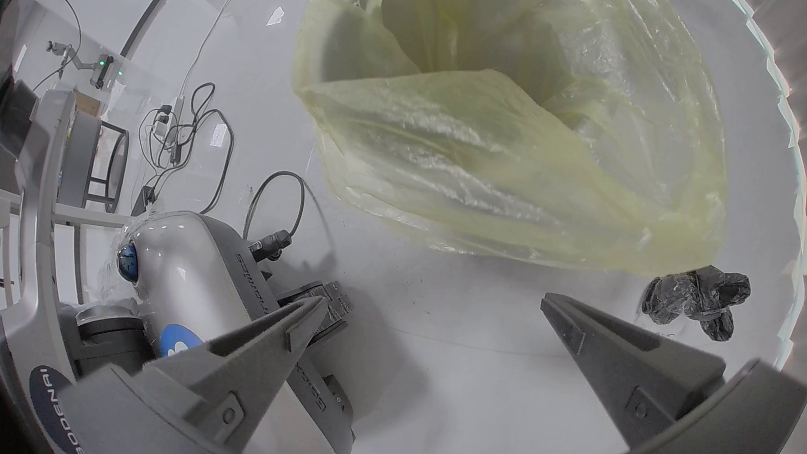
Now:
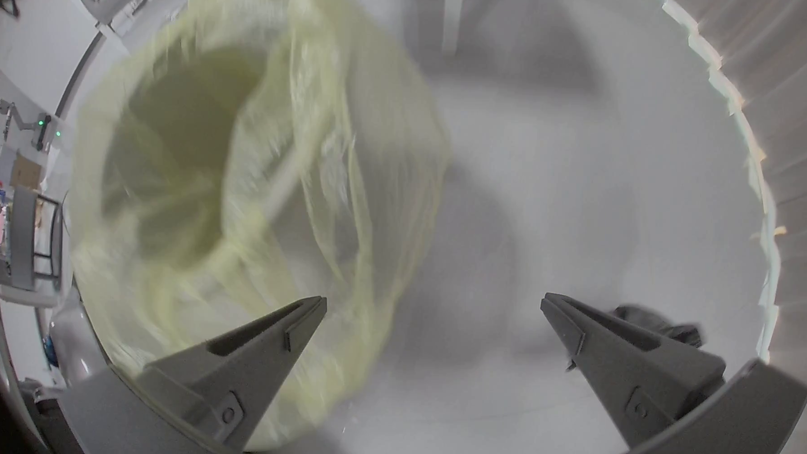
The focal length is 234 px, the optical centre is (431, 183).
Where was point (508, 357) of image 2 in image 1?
[596, 298]
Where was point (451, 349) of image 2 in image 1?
[555, 282]
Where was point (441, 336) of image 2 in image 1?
[550, 270]
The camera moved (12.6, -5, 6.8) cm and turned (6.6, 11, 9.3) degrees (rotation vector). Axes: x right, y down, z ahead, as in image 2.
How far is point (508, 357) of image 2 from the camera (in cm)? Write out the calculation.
Match in image 1: (596, 298)
Lens distortion: too large to triangulate
Depth by eye: about 25.2 cm
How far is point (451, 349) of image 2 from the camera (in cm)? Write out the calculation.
Match in image 1: (555, 282)
Lens distortion: too large to triangulate
Depth by eye: about 25.7 cm
